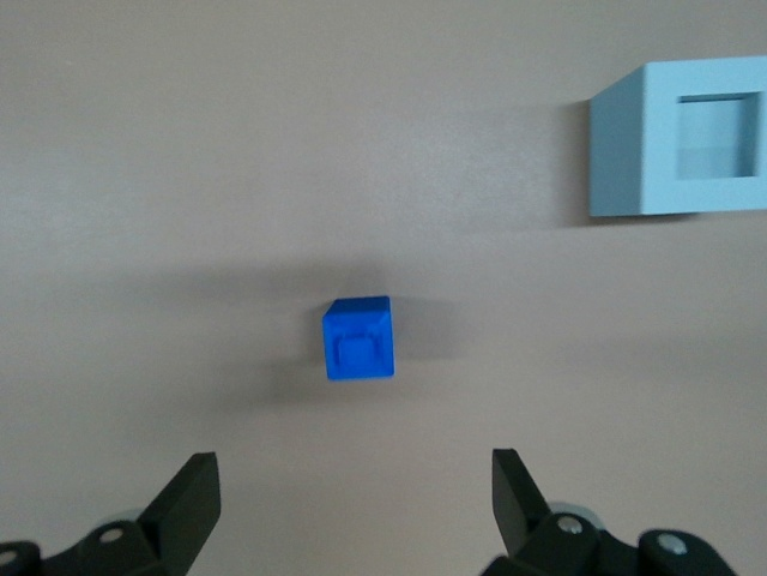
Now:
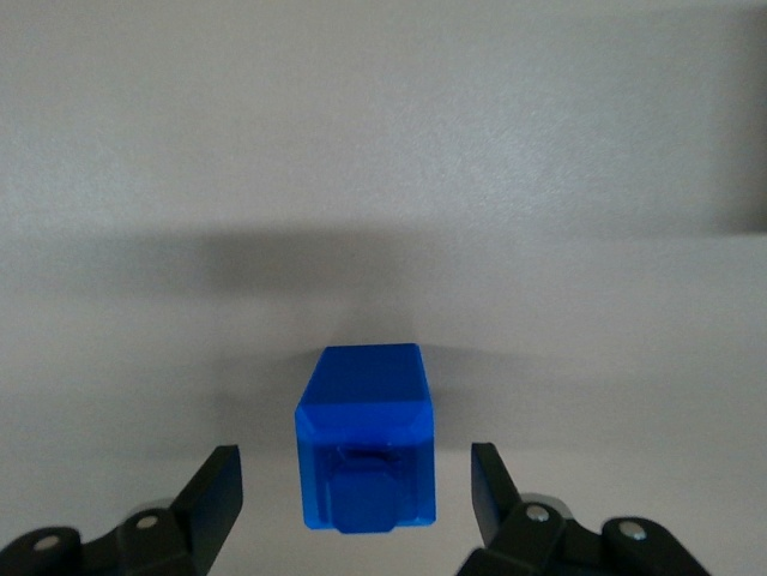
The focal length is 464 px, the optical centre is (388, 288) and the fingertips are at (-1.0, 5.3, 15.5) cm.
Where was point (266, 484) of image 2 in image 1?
[306, 383]
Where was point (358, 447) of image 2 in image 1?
[352, 333]
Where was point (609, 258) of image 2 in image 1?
[497, 243]
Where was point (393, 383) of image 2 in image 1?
[370, 304]
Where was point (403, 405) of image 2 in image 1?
[375, 313]
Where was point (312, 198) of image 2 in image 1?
[326, 213]
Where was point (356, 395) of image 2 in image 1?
[353, 312]
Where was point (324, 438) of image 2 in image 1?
[335, 330]
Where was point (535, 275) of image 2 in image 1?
[454, 253]
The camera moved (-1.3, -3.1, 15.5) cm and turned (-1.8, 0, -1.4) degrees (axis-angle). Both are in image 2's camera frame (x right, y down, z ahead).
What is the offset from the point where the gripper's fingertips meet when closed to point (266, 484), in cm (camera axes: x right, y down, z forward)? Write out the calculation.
Same point in image 1: (306, 383)
Lens distortion: small
Corrected for the turn = (306, 383) rotated by (1.8, 0, 1.4) degrees = (304, 366)
Shift in y = 366 - 484 = -118 px
Pixels from centre = 366 - 288 = 78 px
Depth = (focal length * move down - pixels from centre * move ahead) / shift = (464 * (-3.1) - 78 * 15.5) / (-118) = (-1438.4 - 1209) / (-118) = -2647.4 / (-118) = 22.4 cm
Right of the camera = (x - centre x) * depth / focal length = (266 - 388) * 22.4 / 464 = -5.9 cm
Down from the camera = (y - centre y) * depth / focal length = (484 - 288) * 22.4 / 464 = 9.5 cm
From the fingertips = (right, down, depth) - fingertips = (-5.9, 9.5, 22.4) - (-1.0, 5.3, 15.5) = (-4.9, 4.2, 6.9) cm
Would closing now pinch that exact spot? no
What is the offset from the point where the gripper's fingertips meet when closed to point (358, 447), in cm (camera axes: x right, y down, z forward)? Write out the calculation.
Same point in image 1: (352, 333)
Lens distortion: small
Corrected for the turn = (352, 333) rotated by (1.8, 0, 1.4) degrees = (351, 317)
Shift in y = 317 - 447 = -130 px
Pixels from centre = 317 - 288 = 29 px
Depth = (focal length * move down - pixels from centre * move ahead) / shift = (464 * (-3.1) - 29 * 15.5) / (-130) = (-1438.4 - 449.5) / (-130) = -1887.9 / (-130) = 14.5 cm
Right of the camera = (x - centre x) * depth / focal length = (358 - 388) * 14.5 / 464 = -0.9 cm
Down from the camera = (y - centre y) * depth / focal length = (447 - 288) * 14.5 / 464 = 5.0 cm
From the fingertips = (right, down, depth) - fingertips = (-0.9, 5.0, 14.5) - (-1.0, 5.3, 15.5) = (0.1, -0.3, -1.0) cm
Would closing now pinch that exact spot? yes
